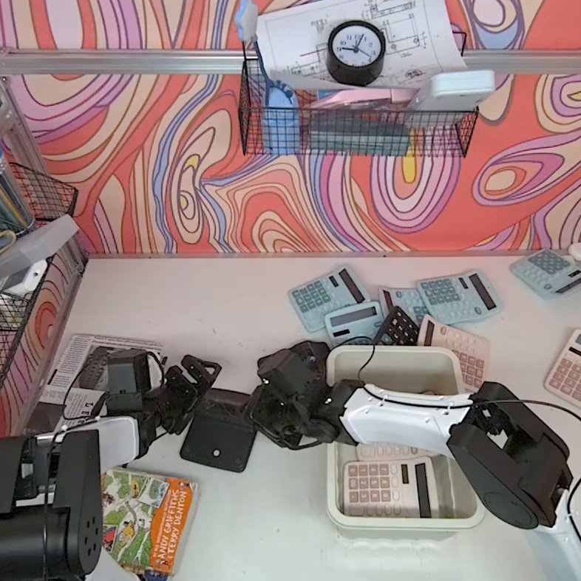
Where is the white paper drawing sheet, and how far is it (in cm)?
(413, 18), 84.2 cm
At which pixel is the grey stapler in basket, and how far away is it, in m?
(21, 267), 0.733 m
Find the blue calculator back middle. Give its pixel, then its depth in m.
(450, 298), 1.114 m
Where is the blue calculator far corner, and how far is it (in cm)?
(547, 272), 117.0 cm
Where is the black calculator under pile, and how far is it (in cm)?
(401, 327), 102.4 cm
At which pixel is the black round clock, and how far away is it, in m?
(357, 48), 0.800 m
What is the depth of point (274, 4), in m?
0.86
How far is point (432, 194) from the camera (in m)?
1.16
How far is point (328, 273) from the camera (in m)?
1.18
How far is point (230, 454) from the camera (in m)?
0.92
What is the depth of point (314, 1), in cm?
85.4
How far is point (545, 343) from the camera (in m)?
1.07
